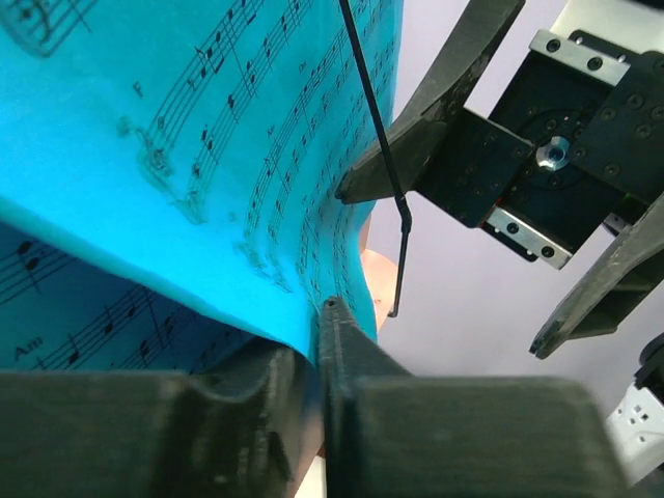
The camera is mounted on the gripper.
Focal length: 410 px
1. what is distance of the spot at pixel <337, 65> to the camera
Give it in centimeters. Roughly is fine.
16 centimeters.
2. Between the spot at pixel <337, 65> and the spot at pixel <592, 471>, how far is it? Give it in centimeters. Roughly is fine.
16 centimeters.
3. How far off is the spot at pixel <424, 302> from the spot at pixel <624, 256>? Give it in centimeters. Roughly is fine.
67 centimeters.
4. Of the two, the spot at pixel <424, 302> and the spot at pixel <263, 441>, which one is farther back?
The spot at pixel <424, 302>.
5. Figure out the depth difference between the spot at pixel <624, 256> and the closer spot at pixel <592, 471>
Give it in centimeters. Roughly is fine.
11 centimeters.
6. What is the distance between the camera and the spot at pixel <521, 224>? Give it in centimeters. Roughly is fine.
21 centimeters.
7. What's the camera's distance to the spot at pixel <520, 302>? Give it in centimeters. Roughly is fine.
75 centimeters.
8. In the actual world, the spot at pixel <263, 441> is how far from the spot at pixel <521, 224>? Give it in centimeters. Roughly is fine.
18 centimeters.
